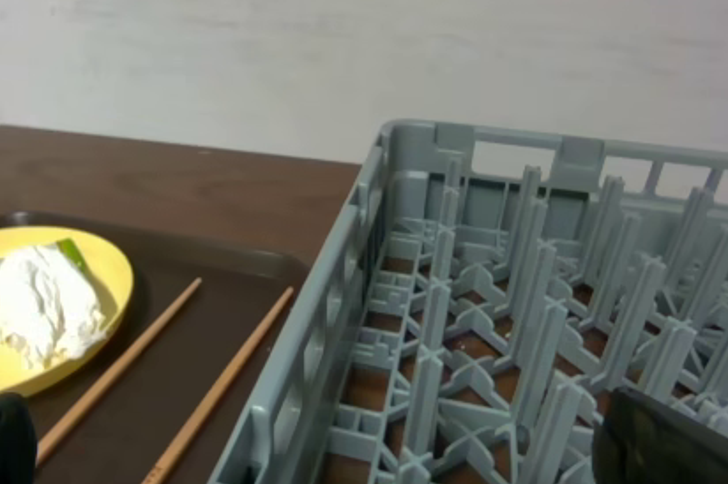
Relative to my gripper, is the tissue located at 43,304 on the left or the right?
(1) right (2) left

2

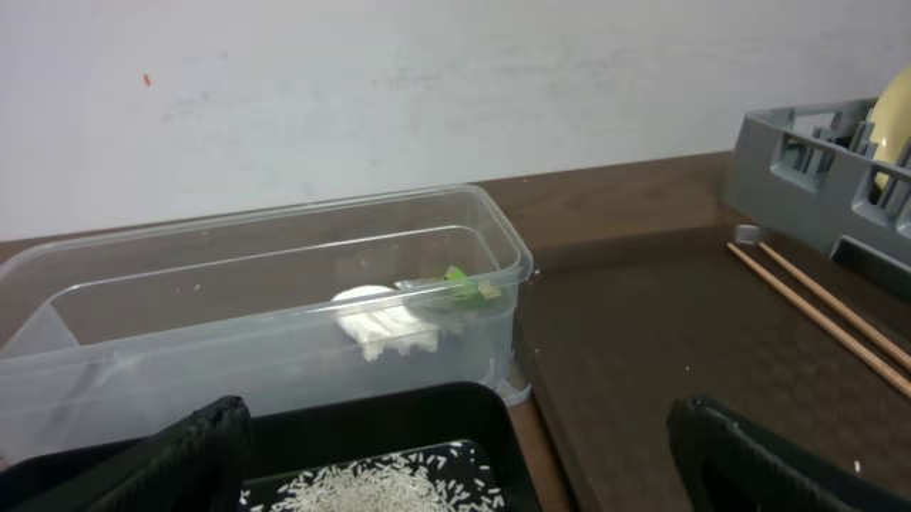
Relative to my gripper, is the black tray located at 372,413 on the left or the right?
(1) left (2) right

1

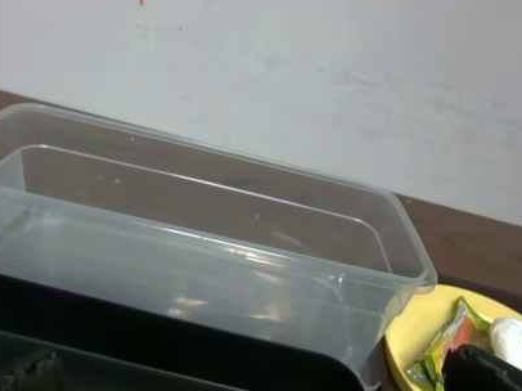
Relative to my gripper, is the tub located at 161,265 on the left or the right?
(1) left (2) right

1

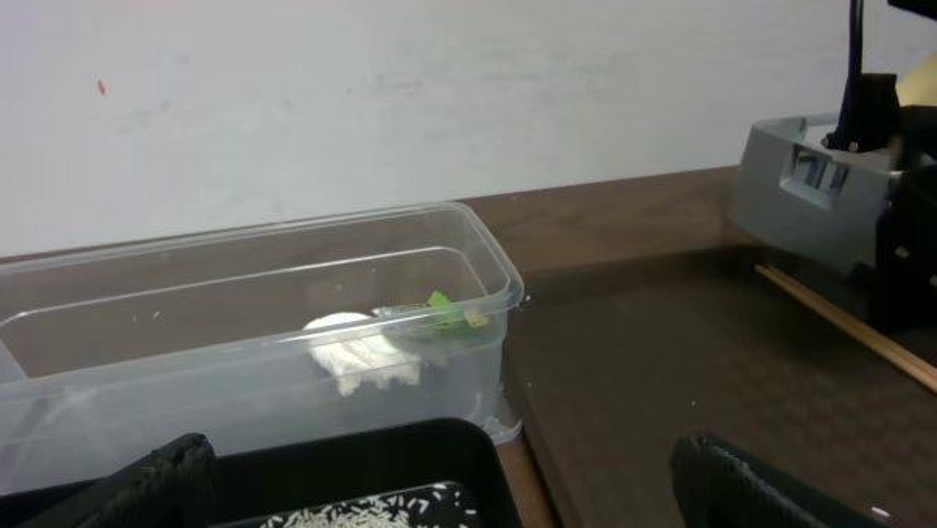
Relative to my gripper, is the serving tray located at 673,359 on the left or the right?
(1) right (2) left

1

